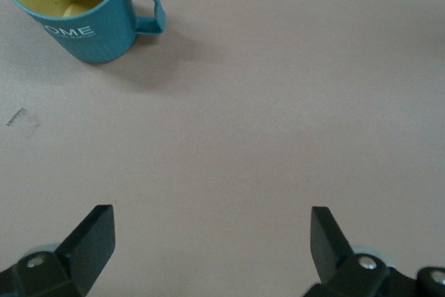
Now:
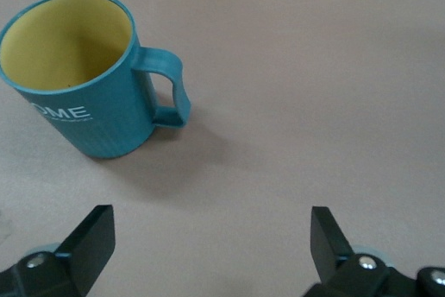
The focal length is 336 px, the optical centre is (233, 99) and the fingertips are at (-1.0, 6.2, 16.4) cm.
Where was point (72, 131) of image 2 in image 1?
[75, 45]
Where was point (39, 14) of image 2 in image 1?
out of view
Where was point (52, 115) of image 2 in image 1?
[63, 34]
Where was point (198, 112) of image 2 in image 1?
[170, 18]
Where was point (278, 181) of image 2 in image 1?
[239, 71]
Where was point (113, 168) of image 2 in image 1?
[108, 70]
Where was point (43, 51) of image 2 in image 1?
out of view
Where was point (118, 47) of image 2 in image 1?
out of view
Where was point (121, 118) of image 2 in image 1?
[114, 32]
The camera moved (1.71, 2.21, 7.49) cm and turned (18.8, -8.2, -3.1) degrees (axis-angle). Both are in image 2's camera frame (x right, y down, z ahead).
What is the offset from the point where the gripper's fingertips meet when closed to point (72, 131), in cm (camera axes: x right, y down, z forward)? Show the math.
In image 1: (75, 45)
Lens distortion: small
Corrected for the turn = (75, 45) rotated by (-18.8, 8.2, 3.1) degrees = (131, 149)
Parallax in x = 131 - 72 = 59 px
Pixels from centre = 131 - 233 = -102 px
Depth = (focal length * move right - pixels from centre * move ahead) / parallax = (336 * 1.71 - (-102) * 7.49) / 59 = (574.56 - (-763.98)) / 59 = 1338.54 / 59 = 22.7 cm
Right of the camera = (x - centre x) * depth / focal length = (72 - 233) * 22.7 / 336 = -10.9 cm
Down from the camera = (y - centre y) * depth / focal length = (131 - 99) * 22.7 / 336 = 2.2 cm
From the fingertips = (right, down, depth) - fingertips = (-10.9, 2.2, 22.7) - (-1.0, 6.2, 16.4) = (-9.9, -4.0, 6.3) cm
Would the fingertips close on that exact spot? no
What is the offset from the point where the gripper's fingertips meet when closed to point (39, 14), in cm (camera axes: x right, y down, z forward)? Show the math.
In image 1: out of view, so can't triangulate
Depth ~ 22.0 cm
Right of the camera ~ -12.9 cm
Down from the camera ~ -5.6 cm
From the fingertips = (right, down, depth) - fingertips = (-12.9, -5.6, 22.0) - (-1.0, 6.2, 16.4) = (-11.9, -11.8, 5.6) cm
Would the fingertips close on that exact spot? no
